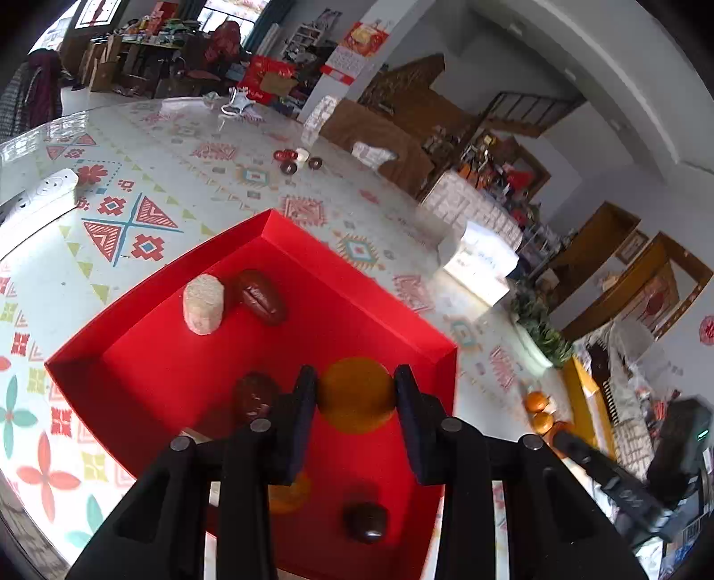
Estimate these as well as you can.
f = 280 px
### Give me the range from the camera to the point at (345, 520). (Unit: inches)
5.1 inches.

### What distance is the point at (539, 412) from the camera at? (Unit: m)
0.316 metres.

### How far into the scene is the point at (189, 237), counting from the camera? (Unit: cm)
21.5 centimetres.

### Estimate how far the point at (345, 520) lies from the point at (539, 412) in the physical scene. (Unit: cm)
33.7 centimetres.

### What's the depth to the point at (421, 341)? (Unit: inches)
10.7 inches.

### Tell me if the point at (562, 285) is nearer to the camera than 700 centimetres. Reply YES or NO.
YES.

